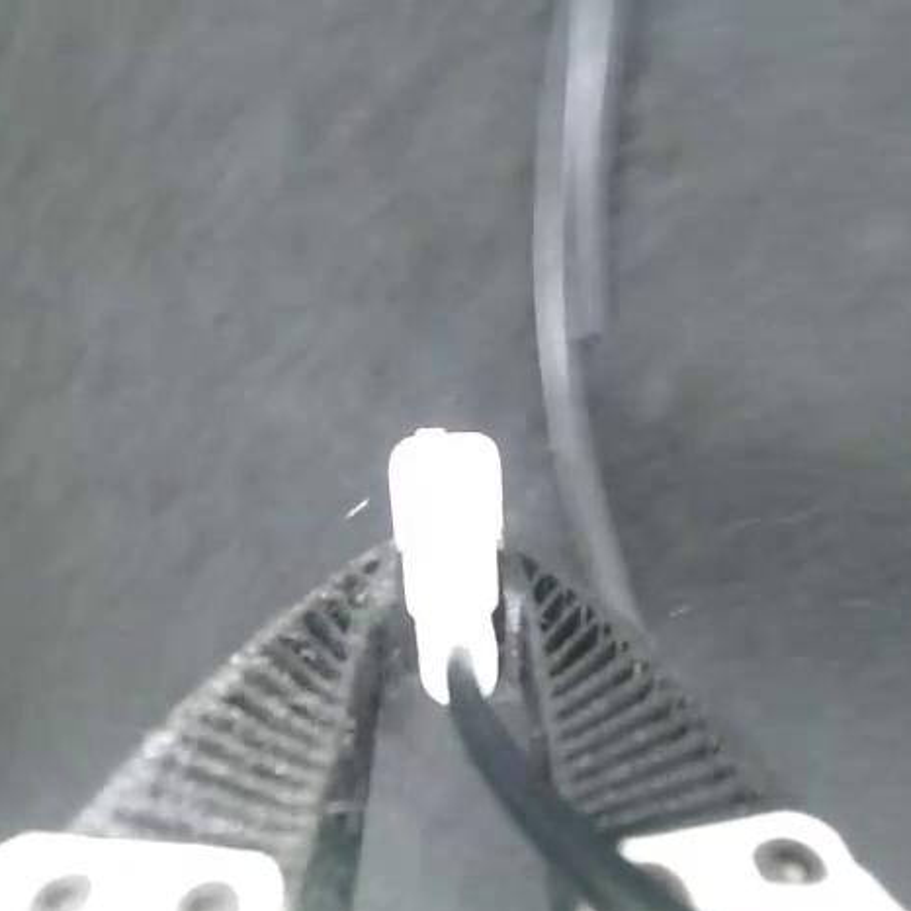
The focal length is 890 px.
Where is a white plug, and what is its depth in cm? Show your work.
Position in the image: (442, 530)
Endpoints: (403, 568), (497, 564)
Apparent size = sqrt((497 - 403)^2 + (568 - 564)^2) = 94 px
Real size ≈ 1.3 cm
Distance = focal length * real size / apparent size = 890 * 1.3 / 94 = 12.3 cm
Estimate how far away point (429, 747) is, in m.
0.169
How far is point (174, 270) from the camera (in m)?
0.155
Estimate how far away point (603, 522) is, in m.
0.162
